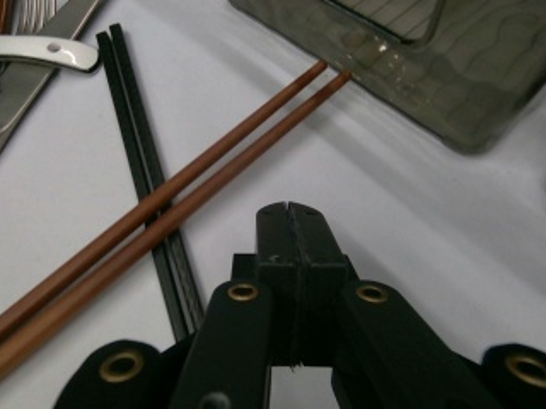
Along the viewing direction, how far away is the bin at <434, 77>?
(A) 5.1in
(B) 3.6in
A
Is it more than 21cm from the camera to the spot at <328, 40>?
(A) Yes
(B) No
B
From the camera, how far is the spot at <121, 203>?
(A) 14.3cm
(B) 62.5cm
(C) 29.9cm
A
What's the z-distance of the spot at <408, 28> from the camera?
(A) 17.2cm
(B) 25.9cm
A
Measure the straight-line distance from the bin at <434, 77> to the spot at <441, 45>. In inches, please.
0.5in.
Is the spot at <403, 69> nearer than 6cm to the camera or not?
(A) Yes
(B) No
B
